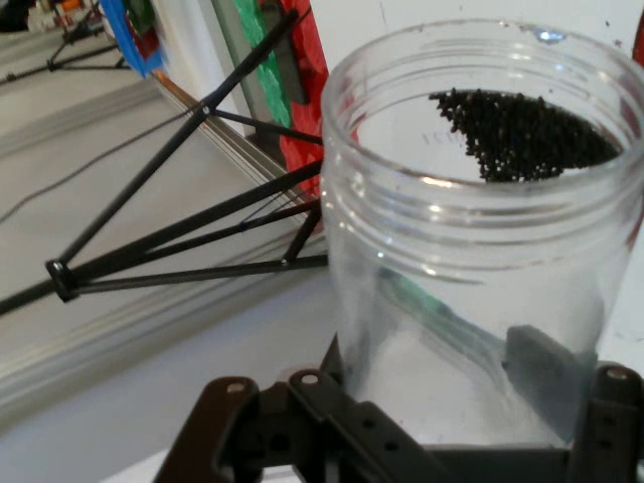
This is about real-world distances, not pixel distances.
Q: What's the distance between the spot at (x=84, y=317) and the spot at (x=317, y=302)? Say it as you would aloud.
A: Four hundred thirty-eight millimetres.
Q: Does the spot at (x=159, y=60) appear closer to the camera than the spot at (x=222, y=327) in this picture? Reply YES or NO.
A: NO.
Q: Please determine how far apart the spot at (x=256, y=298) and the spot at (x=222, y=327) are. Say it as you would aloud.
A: Eighty millimetres.
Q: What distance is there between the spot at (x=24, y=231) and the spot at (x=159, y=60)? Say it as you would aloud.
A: Six hundred forty-two millimetres.
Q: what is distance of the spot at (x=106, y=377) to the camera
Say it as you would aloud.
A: One thousand twenty-eight millimetres.
